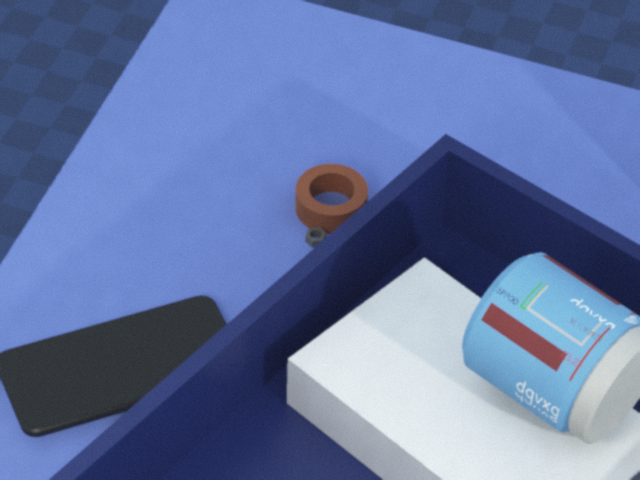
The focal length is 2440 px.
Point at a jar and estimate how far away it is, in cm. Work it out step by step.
Position in the image: (556, 347)
Edges: (522, 405), (598, 290)
Apparent size = √((598 - 522)² + (405 - 290)²) = 138 px
True size ≈ 8.5 cm
Depth = focal length × true size / apparent size = 2440 × 8.5 / 138 = 150.3 cm
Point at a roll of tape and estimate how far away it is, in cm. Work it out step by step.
Position in the image: (324, 183)
Edges: (299, 219), (354, 170)
Apparent size = √((354 - 299)² + (219 - 170)²) = 74 px
True size ≈ 5.4 cm
Depth = focal length × true size / apparent size = 2440 × 5.4 / 74 = 178.1 cm
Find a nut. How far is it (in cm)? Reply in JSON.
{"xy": [314, 233], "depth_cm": 170.2}
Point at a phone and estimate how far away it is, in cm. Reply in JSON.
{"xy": [103, 364], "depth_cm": 160.9}
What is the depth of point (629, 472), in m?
1.507
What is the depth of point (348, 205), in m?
1.700
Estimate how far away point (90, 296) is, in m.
1.661
